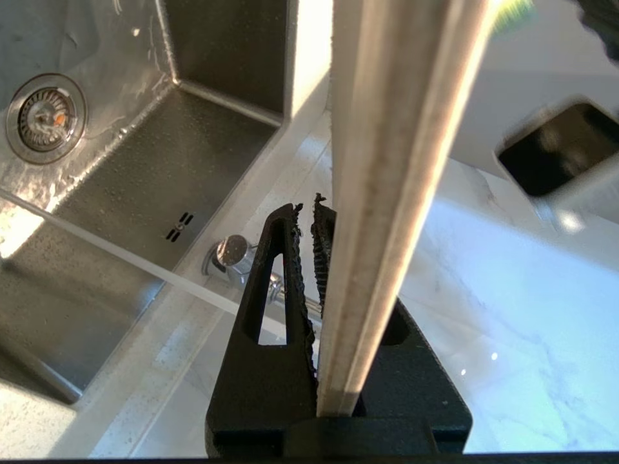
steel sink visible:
yes
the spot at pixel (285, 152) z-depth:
64.7 centimetres
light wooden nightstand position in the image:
no light wooden nightstand in view
